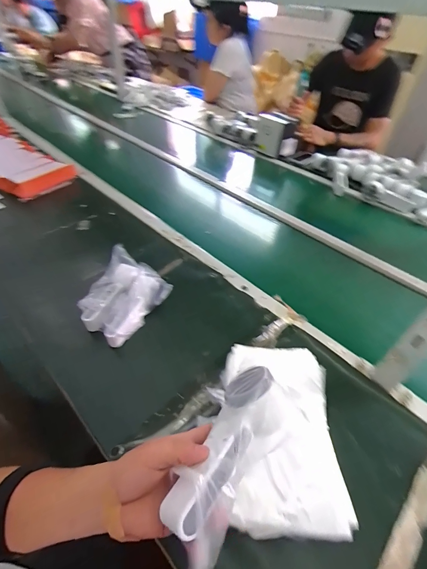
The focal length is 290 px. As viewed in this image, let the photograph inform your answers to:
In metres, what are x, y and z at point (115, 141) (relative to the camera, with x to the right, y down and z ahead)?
(-0.564, -0.825, 1.650)

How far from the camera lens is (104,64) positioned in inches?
84.40

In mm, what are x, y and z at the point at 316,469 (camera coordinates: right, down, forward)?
(137, 247, 382)

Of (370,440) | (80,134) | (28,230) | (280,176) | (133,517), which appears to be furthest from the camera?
(80,134)

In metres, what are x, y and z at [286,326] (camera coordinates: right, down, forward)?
(0.153, 0.089, 0.598)

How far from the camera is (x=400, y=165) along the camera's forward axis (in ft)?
3.742

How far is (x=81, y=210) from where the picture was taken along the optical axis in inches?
34.70

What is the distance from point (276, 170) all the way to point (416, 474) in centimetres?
116.2

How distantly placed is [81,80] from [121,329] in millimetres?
2426

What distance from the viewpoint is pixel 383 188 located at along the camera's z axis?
1009mm

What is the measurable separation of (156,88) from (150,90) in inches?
1.97

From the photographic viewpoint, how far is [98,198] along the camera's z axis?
36.54 inches

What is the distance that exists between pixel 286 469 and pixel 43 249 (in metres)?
0.764

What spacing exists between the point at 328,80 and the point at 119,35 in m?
1.419

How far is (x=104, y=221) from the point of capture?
2.778ft

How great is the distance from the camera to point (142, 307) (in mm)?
588

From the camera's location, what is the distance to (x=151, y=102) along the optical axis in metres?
1.679

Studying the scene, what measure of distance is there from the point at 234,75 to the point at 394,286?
1.655 metres

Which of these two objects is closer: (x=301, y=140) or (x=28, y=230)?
(x=28, y=230)

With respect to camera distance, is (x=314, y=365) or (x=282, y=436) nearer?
(x=282, y=436)

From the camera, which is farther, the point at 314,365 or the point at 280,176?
the point at 280,176

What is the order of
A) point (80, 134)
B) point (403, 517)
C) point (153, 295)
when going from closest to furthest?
1. point (403, 517)
2. point (153, 295)
3. point (80, 134)

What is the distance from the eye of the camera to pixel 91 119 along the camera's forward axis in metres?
1.603
